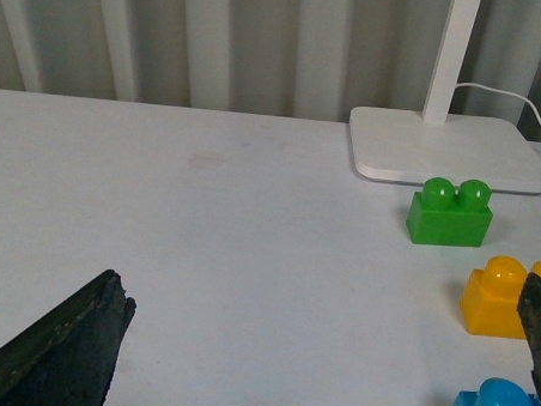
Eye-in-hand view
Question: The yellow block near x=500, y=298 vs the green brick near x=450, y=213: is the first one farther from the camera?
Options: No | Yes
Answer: No

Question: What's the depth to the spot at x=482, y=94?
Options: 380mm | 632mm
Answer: 632mm

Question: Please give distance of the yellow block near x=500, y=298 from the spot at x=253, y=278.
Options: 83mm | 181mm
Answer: 181mm

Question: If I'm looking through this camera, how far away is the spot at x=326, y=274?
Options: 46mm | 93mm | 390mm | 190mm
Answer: 390mm

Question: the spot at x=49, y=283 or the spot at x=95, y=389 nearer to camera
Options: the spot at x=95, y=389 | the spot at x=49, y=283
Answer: the spot at x=95, y=389

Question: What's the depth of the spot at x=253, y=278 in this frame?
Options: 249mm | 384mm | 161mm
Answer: 384mm

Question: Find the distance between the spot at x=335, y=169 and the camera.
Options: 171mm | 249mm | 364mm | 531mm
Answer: 531mm

